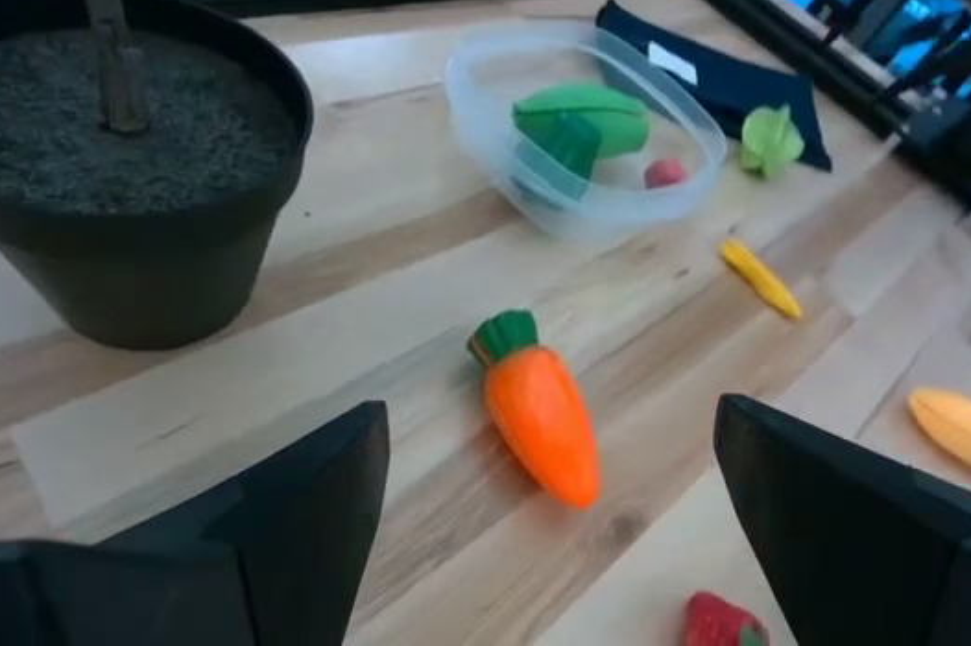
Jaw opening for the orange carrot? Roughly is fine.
40 millimetres
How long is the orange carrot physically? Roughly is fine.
92 millimetres
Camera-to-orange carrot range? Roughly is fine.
252 millimetres
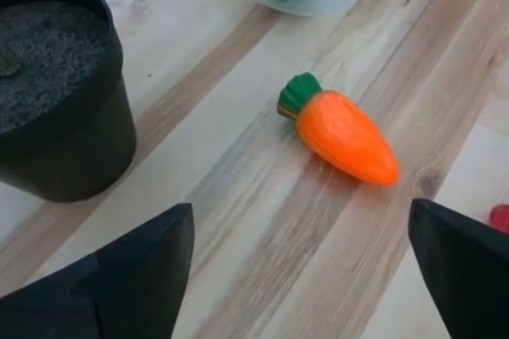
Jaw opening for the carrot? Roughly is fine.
38 millimetres
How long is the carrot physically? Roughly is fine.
92 millimetres
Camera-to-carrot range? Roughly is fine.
240 millimetres
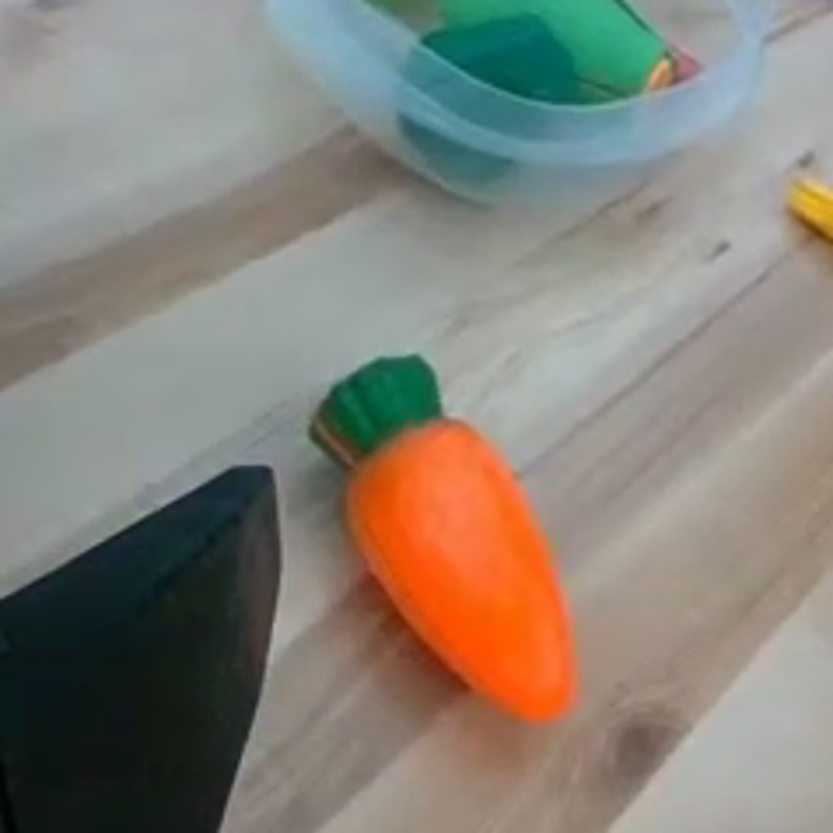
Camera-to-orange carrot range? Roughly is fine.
253 millimetres
